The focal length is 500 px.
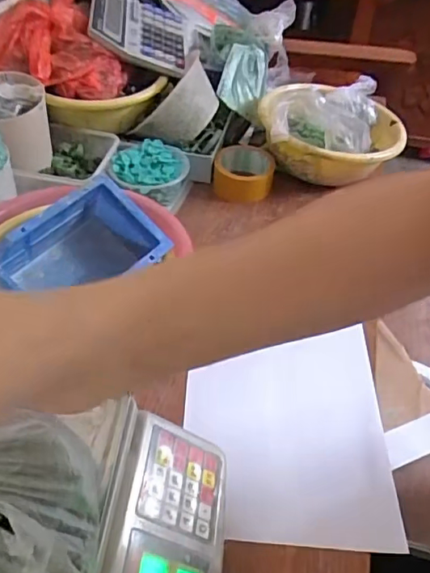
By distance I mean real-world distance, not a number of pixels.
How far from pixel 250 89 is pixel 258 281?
76.1 cm

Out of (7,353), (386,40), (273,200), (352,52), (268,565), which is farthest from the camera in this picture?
(386,40)

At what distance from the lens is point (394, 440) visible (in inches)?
25.34

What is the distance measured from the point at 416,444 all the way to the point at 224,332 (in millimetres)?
531

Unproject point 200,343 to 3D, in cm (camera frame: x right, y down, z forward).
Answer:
(-0.6, 2.4, 20.8)

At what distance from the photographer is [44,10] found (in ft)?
2.409

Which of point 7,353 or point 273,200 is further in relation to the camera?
point 273,200

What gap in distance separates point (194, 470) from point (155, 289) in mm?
273

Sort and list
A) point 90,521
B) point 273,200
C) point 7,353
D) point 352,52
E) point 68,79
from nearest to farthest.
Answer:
1. point 7,353
2. point 90,521
3. point 68,79
4. point 273,200
5. point 352,52

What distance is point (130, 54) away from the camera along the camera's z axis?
76.9 cm

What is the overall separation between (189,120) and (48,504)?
2.220 feet

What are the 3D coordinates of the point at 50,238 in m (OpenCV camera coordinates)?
(-0.193, -0.055, 0.579)

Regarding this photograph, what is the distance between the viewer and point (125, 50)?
76.6 centimetres

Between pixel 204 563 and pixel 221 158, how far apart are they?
1.936 ft

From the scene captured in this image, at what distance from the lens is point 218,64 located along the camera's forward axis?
87.4cm

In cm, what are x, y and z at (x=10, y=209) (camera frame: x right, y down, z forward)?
(-25.6, -9.4, 61.6)

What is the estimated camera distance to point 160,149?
774 millimetres

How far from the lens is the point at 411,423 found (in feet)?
2.160

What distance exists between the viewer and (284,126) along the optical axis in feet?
2.541

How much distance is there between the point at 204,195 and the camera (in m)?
0.806

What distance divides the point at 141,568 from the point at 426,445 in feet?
1.447

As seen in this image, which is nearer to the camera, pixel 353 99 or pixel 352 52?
pixel 353 99

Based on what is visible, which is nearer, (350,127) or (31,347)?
(31,347)
